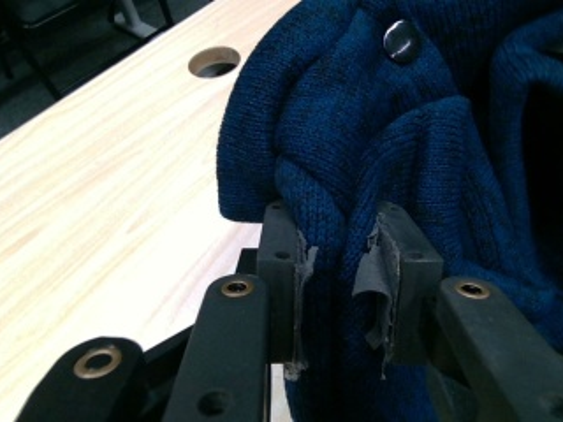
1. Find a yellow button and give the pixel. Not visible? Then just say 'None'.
None
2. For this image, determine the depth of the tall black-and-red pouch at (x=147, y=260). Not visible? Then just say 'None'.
None
3. Locate a button and estimate the distance from the camera (centimeters). Not visible? Then just say 'None'.
(x=402, y=39), 11.9 cm
4. Give a pixel on the knit, and its distance along the optical axis in centimeters. Not visible? Then just say 'None'.
(x=335, y=255), 8.8 cm
5. What's the depth to the spot at (x=157, y=138)?
31.3 cm
6. Range to the spot at (x=157, y=254)?
24.9 cm
